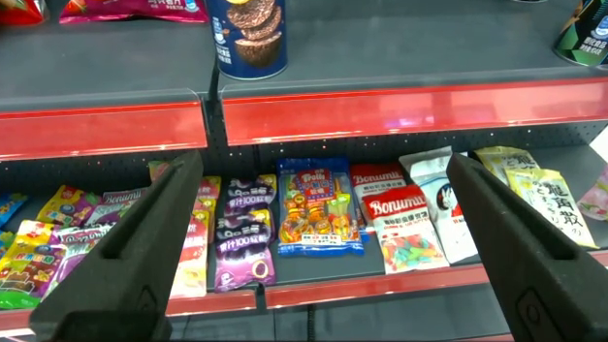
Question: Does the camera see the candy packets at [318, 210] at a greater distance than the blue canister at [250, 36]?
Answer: yes

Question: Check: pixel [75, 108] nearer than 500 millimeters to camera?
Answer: yes

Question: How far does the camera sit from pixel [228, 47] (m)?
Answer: 0.267 meters

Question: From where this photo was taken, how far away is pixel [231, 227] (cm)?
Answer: 65.0 centimeters

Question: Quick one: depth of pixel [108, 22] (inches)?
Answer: 15.0 inches

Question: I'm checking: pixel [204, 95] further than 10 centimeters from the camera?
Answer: yes

